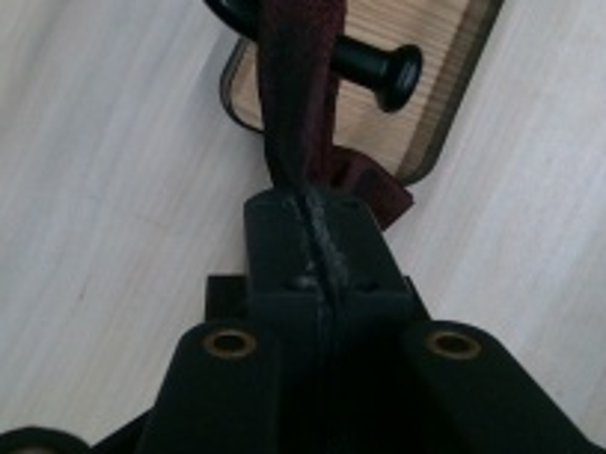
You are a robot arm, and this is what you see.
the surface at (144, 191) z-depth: 305 mm
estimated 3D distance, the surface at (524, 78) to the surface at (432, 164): 65 mm
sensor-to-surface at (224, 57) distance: 303 mm
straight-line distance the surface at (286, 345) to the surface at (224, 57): 243 mm
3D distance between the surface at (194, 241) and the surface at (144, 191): 35 mm
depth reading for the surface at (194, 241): 307 mm
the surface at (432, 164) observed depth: 292 mm
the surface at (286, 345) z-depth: 83 mm
